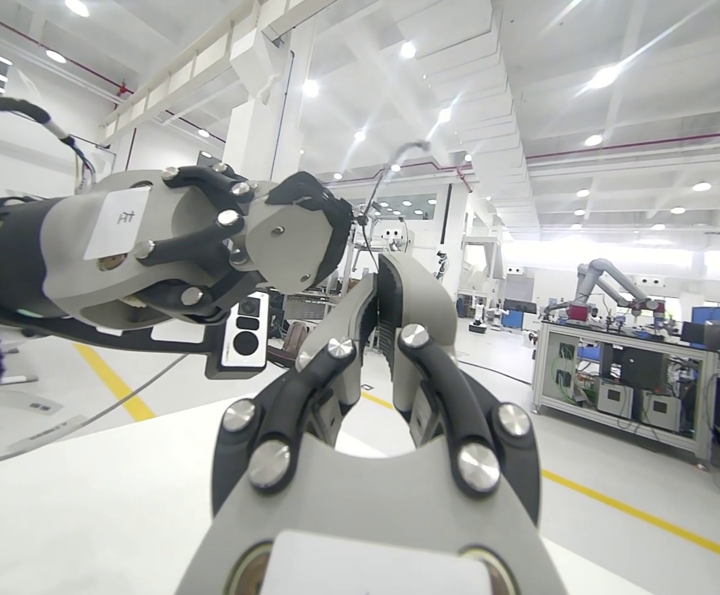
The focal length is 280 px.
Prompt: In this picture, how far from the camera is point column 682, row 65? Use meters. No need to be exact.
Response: Close to 2.69 m.

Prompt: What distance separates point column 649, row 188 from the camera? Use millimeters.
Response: Maybe 4584 mm.

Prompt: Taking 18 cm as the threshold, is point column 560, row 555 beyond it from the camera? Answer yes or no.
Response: Yes.

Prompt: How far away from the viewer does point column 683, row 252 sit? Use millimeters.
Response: About 4799 mm.

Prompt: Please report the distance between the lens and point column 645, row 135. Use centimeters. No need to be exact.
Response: 373 cm from the camera.

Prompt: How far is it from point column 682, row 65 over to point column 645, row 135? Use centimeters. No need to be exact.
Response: My estimate is 124 cm.

